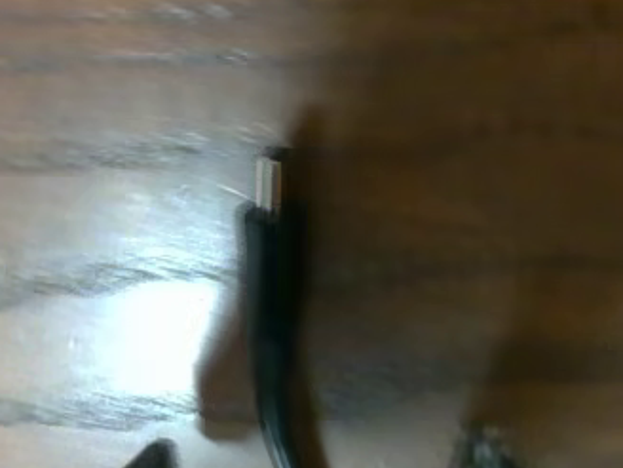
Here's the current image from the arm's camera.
- Need depth of the point at <566, 368> from the camera. Answer in millimetres. No need to be exact.
= 85
- Estimate the distance from the camera to the point at <453, 409>. Answer in millimetres. No need to be exact.
= 92
- What's the camera depth reading for the point at <71, 31>? Answer in millimetres. No need to be exact.
= 79
- Range to the point at <156, 27>? Answer in millimetres. No need to be exact.
= 77
